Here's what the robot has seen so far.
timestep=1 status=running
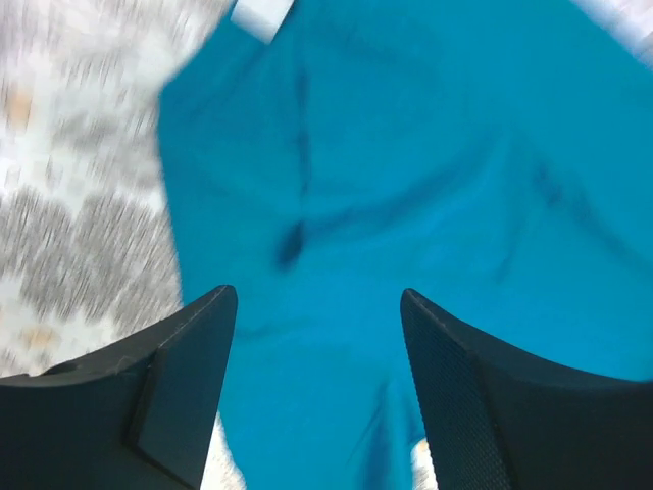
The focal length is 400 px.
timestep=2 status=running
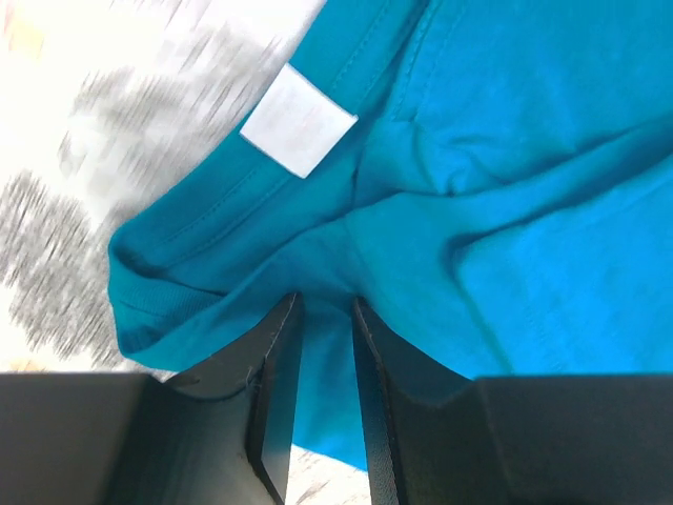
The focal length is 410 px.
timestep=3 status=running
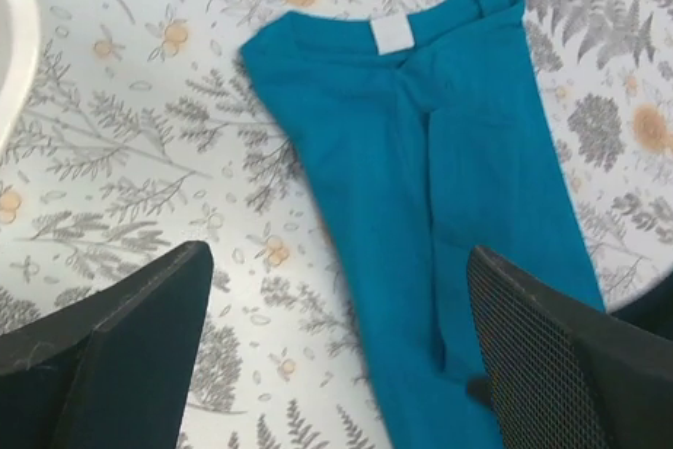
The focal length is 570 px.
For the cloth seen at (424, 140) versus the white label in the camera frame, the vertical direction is down.
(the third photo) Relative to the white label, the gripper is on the left.
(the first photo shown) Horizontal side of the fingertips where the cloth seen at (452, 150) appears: right
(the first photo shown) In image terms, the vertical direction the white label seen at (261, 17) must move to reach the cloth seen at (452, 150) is down.
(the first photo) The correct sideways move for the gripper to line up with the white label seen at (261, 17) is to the left.
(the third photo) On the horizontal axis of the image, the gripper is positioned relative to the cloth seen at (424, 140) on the left.
